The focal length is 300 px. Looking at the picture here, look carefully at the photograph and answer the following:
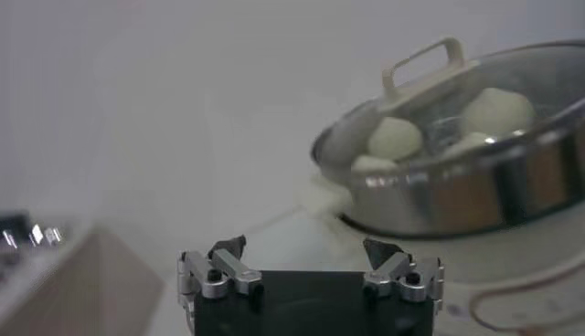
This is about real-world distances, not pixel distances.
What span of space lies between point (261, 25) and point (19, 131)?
53.6 cm

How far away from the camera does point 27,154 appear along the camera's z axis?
0.619 m

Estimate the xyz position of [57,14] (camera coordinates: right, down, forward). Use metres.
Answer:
(-0.435, -0.284, 0.547)

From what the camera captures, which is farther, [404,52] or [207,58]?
[404,52]

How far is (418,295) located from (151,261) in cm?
73.3

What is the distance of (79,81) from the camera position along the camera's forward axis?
58.9cm

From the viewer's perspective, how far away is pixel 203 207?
0.707 meters

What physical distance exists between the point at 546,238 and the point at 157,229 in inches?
27.98

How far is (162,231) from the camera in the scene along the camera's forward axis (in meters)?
0.711

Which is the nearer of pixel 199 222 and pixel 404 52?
pixel 404 52

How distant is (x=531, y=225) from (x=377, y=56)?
52.3cm

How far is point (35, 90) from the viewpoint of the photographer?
58.4 centimetres

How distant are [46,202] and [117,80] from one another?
12.36 inches

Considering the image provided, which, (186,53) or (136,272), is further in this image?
(136,272)

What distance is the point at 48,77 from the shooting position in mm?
579

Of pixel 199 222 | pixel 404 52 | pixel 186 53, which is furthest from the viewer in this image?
pixel 199 222

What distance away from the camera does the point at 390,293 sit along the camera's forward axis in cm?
15.0

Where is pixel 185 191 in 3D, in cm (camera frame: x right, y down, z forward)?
(-25.0, 5.1, 68.9)

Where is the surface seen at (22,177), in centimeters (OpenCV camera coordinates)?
(-57.6, 1.8, 63.1)

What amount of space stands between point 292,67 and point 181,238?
0.476 meters

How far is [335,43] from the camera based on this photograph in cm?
63.0

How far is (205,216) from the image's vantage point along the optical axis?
2.343ft

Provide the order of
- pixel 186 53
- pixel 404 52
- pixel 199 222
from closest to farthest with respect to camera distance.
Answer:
pixel 186 53 < pixel 404 52 < pixel 199 222
